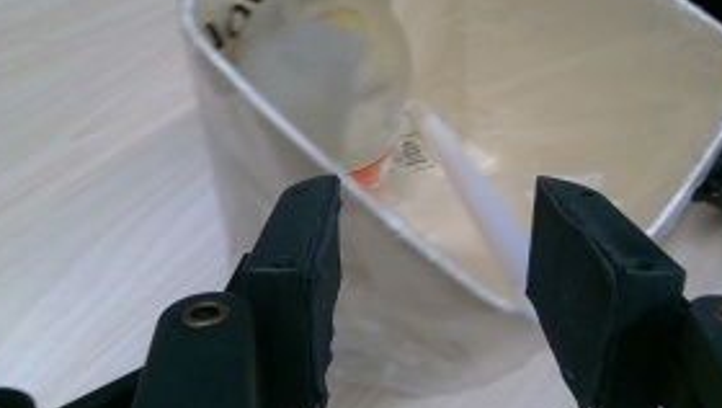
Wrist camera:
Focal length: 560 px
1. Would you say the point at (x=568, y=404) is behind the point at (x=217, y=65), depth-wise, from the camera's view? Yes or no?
yes
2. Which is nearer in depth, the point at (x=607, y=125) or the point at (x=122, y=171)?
point at (x=607, y=125)
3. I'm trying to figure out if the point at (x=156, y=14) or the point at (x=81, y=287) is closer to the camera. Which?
point at (x=81, y=287)
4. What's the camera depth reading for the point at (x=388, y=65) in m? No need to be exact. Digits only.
0.19
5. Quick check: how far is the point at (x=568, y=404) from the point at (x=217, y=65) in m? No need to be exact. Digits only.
0.22
